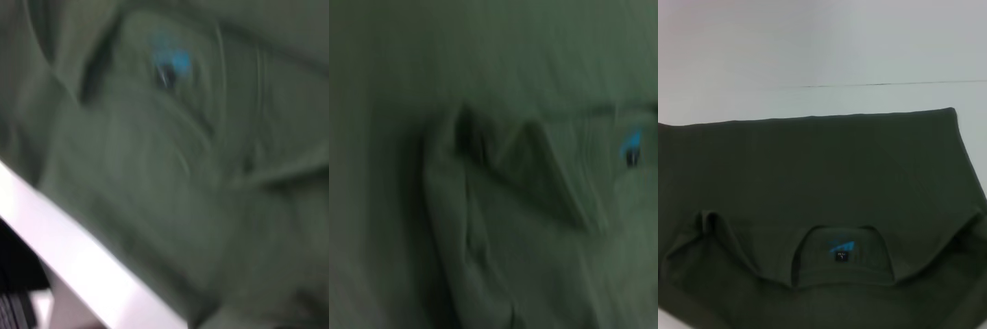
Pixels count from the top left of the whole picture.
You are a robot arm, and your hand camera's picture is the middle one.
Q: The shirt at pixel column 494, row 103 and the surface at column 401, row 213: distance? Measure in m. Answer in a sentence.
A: Measured point to point, the shirt at pixel column 494, row 103 and the surface at column 401, row 213 are 0.107 meters apart.
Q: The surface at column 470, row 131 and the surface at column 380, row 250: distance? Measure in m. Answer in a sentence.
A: Measured point to point, the surface at column 470, row 131 and the surface at column 380, row 250 are 0.094 meters apart.
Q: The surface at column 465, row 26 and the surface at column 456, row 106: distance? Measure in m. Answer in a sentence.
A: Measured point to point, the surface at column 465, row 26 and the surface at column 456, row 106 are 0.064 meters apart.
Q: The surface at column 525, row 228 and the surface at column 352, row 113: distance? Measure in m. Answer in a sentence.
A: Measured point to point, the surface at column 525, row 228 and the surface at column 352, row 113 are 0.128 meters apart.
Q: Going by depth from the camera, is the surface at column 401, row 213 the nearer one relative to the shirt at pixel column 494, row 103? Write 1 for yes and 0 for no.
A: 1
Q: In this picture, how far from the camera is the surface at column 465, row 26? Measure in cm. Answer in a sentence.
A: Measured from the camera, the surface at column 465, row 26 is 29.2 centimeters away.
